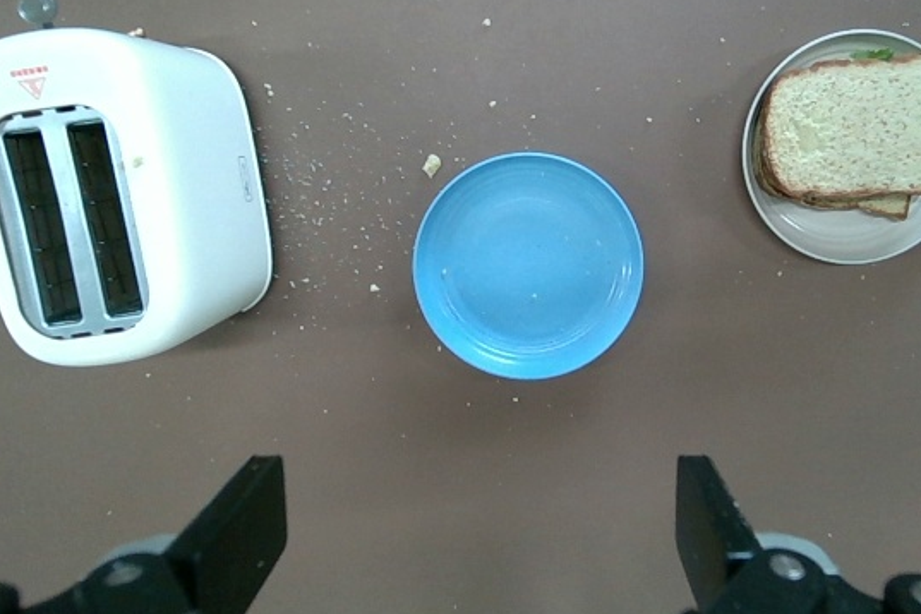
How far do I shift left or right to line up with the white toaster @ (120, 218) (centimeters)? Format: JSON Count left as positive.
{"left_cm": 26.7}
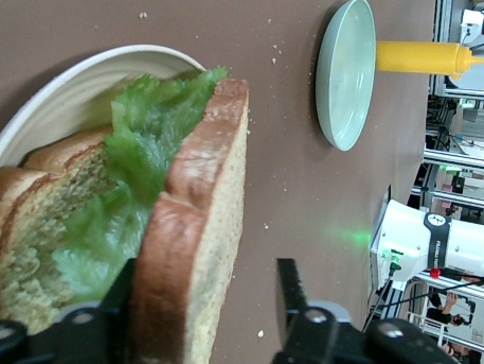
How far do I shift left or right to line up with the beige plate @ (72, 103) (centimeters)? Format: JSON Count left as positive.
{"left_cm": 6.9}
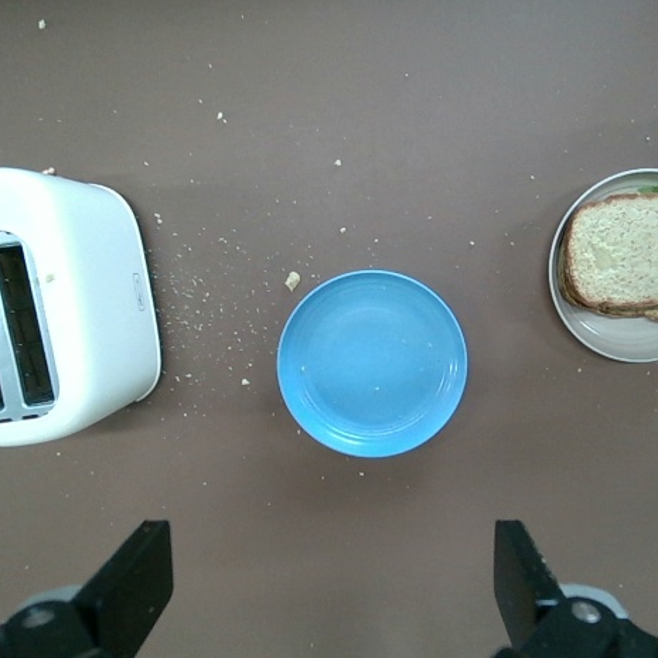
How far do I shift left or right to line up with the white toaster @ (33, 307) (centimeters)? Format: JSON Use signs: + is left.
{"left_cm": 26.7}
